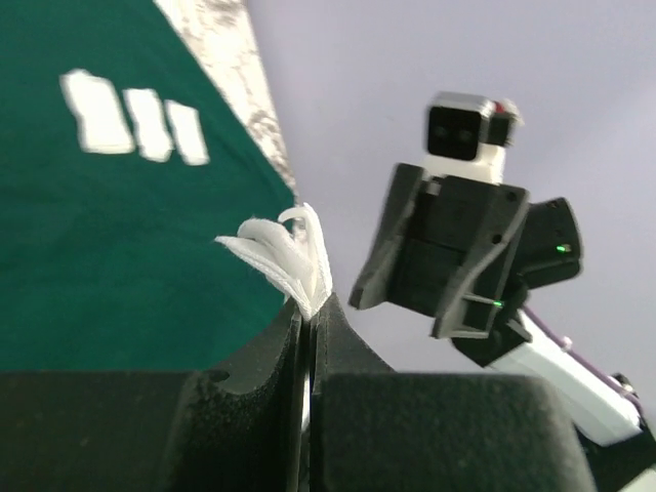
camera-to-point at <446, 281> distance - 277 millimetres
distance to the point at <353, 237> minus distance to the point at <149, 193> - 425 millimetres
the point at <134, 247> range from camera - 376 millimetres
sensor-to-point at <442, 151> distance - 304 millimetres
